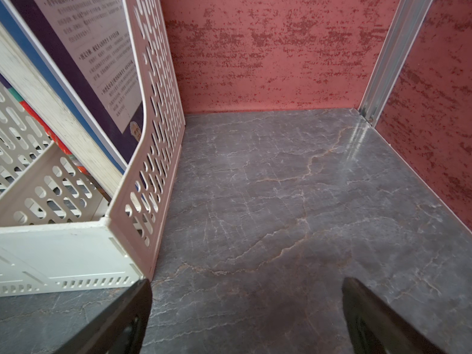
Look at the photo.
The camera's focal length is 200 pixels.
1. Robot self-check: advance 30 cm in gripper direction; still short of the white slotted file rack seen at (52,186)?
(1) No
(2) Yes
1
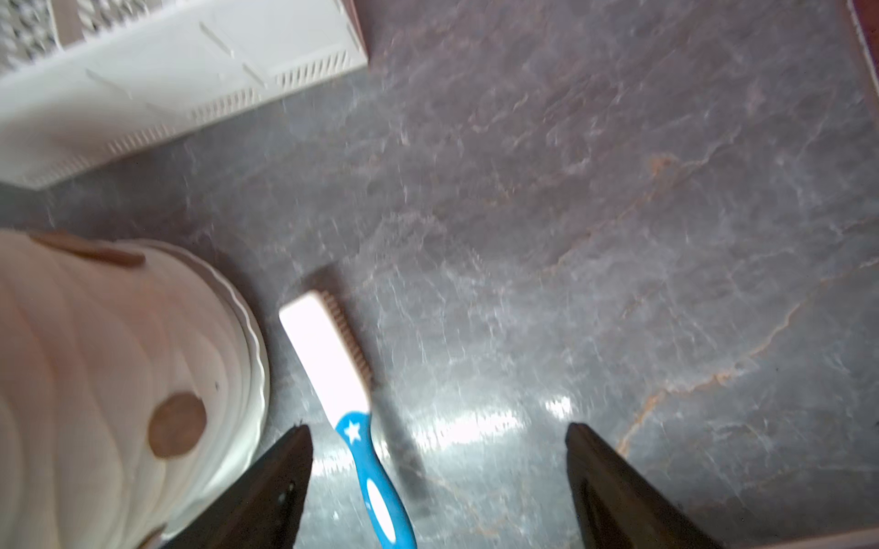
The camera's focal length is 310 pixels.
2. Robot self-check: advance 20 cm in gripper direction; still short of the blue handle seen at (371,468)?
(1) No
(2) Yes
1
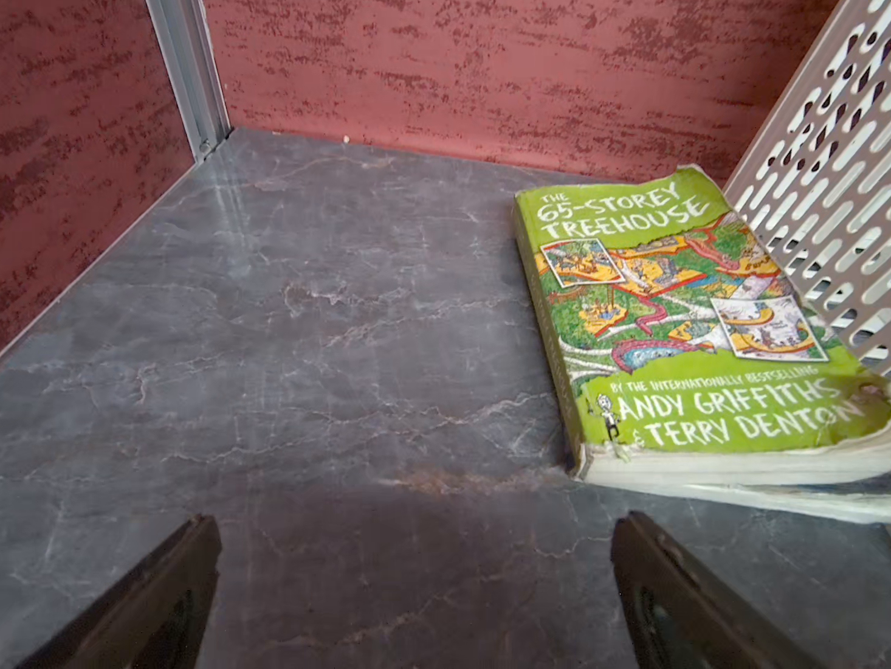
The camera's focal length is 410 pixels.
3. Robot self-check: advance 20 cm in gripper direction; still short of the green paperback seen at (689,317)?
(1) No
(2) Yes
1
